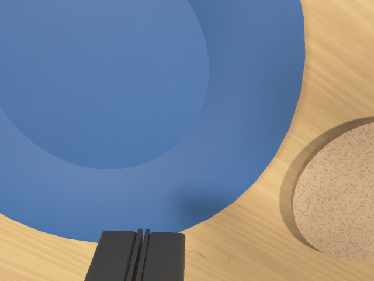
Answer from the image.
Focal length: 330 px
[request] Tell me the distance from the viewpoint to the plate located at (141, 109). (Unit: m)
[reply] It's 0.155 m away.
[request] Measured from the camera, is the spot at (243, 219) farther than the spot at (25, 69)? Reply YES or NO.
[reply] YES
[request] How far is the spot at (246, 11) from where the picture was taken? (Unit: m)
[reply] Maybe 0.130 m.
